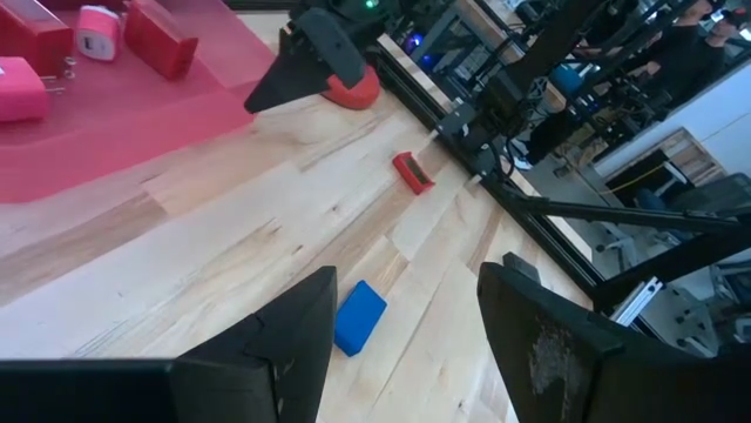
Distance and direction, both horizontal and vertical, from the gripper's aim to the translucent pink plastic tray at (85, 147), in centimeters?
left: 19.8 cm, up: 1.4 cm
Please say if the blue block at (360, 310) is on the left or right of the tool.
left
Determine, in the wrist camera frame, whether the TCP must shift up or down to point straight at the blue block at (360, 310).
down
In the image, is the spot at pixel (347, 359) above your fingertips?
no
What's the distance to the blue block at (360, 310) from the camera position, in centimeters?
34.2 cm
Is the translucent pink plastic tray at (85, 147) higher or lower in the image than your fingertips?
higher
